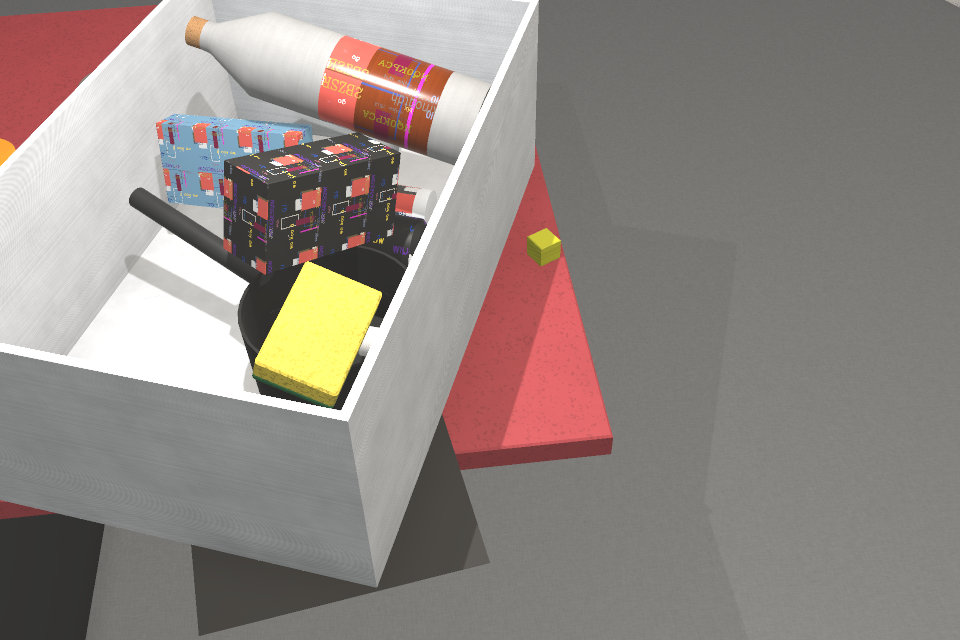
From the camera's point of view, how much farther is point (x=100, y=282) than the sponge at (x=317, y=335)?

20.9 cm.

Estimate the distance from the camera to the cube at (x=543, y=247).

110.1 cm.

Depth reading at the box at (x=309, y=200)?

92.3 cm.

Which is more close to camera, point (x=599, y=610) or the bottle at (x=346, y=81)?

The bottle at (x=346, y=81).

